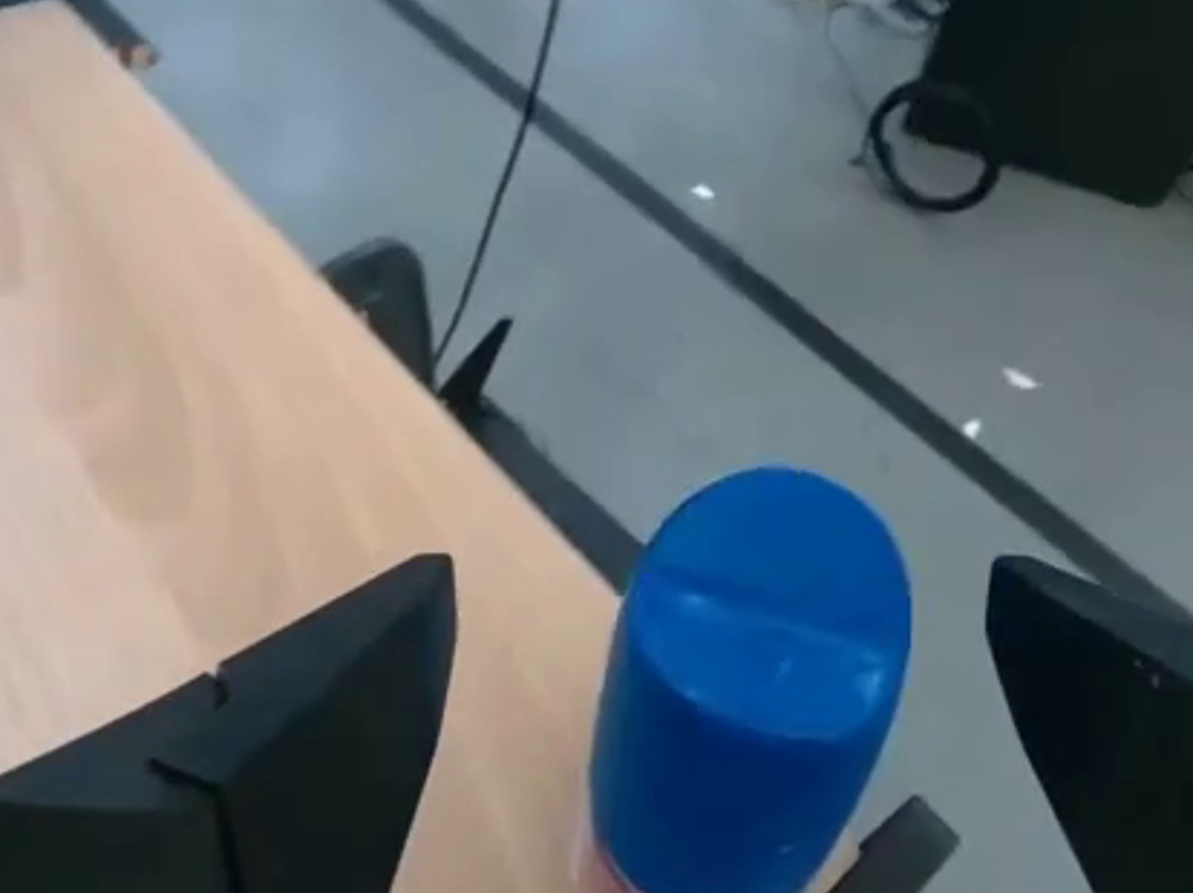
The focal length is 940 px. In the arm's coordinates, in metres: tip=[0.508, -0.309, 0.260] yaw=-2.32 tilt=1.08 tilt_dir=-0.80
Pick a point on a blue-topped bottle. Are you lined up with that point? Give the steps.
Blue-topped bottle: pixel (753, 661)
Spot straight below the gripper: (719, 649)
Error right in the image: about 0.004 m
Error up in the image: about -0.002 m
Image right, in the arm's axes = (cos(yaw), sin(yaw)) = (cos(-2.32), sin(-2.32)) = (-0.681, -0.732)
Image up, in the arm's axes = (-sin(yaw), cos(yaw)) = (0.732, -0.681)
Move = error right * image right + error up * image up = 0.004 * (-0.681, -0.732) + (-0.002) * (0.732, -0.681) = (-0.004, -0.002) m
Goal = tip + move = (0.508, -0.309) + (-0.004, -0.002) = (0.504, -0.311) m
Length of the move = sqrt((-0.004)^2 + (-0.002)^2) = 0.004 m
Lined up (within 0.02 m)? 0.004 < 0.02, so yes
